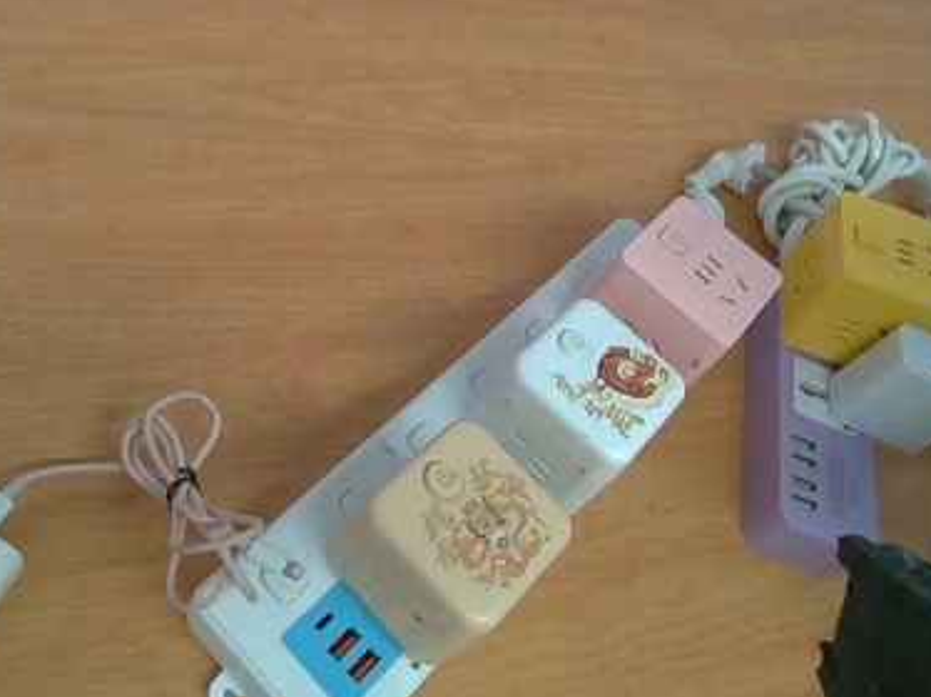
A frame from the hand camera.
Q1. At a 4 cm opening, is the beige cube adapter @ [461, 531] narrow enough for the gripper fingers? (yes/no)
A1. No.

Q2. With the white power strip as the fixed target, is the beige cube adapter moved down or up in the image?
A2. Down.

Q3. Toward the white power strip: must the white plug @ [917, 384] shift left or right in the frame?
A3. Left.

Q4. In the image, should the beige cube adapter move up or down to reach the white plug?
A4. Up.

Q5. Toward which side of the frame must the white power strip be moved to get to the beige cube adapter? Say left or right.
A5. Right.

